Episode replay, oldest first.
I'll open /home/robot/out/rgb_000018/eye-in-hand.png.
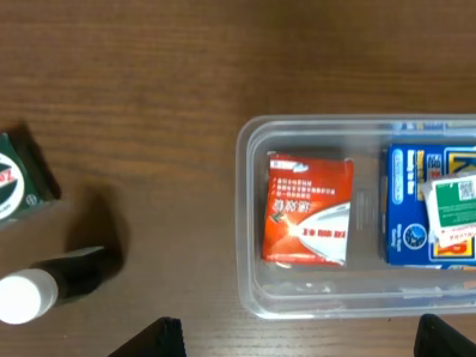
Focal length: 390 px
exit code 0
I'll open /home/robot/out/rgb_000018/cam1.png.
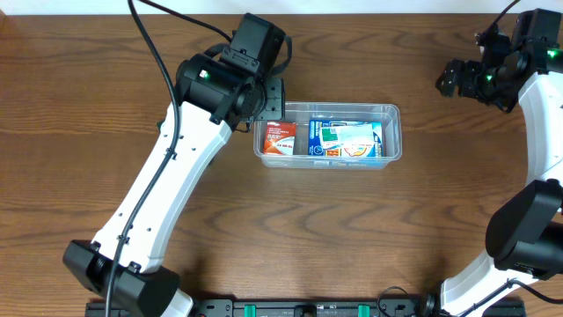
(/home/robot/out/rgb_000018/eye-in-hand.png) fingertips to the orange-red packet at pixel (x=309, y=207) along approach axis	0.205 meters.
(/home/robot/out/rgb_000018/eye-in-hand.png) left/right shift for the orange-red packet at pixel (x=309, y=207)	0.016 meters to the right.
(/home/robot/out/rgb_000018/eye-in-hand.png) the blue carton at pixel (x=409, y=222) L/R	Right.
